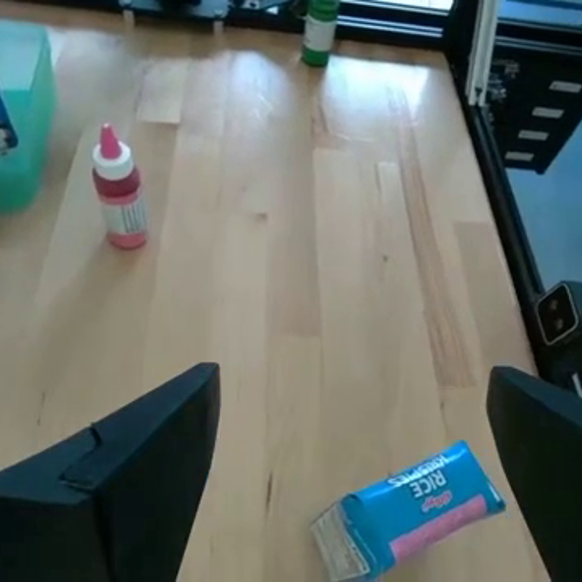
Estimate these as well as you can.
> Can you tell whether the red-capped bottle at (117, 177) is broader than 8 centimetres? Write 1 for yes and 0 for no.
0
> Which one is more in the foreground, the blue cereal box at (404, 511) or the red-capped bottle at (117, 177)? Tell me briefly.
the blue cereal box
> The red-capped bottle at (117, 177) to the blue cereal box at (404, 511), how far? Tell me briefly.
About 30.2 centimetres apart.
